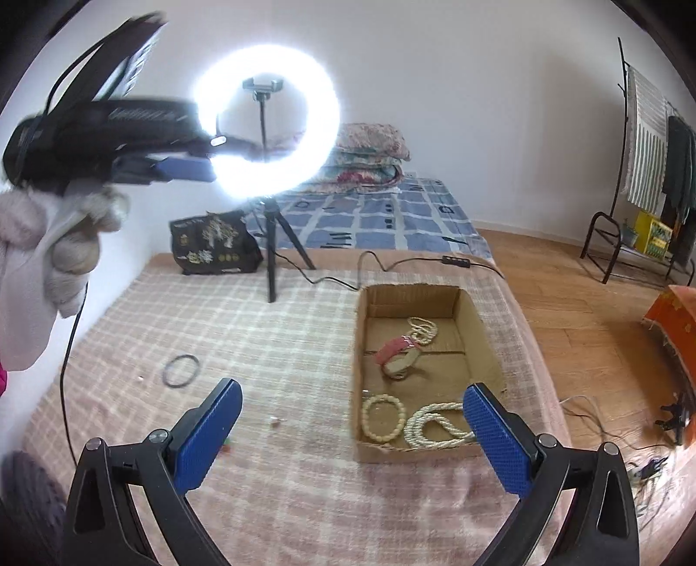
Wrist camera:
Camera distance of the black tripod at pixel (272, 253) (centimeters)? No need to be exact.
Approx. 50 cm.
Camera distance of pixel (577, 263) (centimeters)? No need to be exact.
Approx. 128 cm.
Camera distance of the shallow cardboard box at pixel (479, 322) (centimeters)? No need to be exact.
Approx. 35 cm.
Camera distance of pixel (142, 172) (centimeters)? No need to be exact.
Approx. 16 cm.
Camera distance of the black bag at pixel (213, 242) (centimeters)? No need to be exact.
Approx. 56 cm.
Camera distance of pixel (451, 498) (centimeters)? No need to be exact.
Approx. 22 cm.
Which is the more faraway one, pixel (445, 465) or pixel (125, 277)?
Pixel (125, 277).
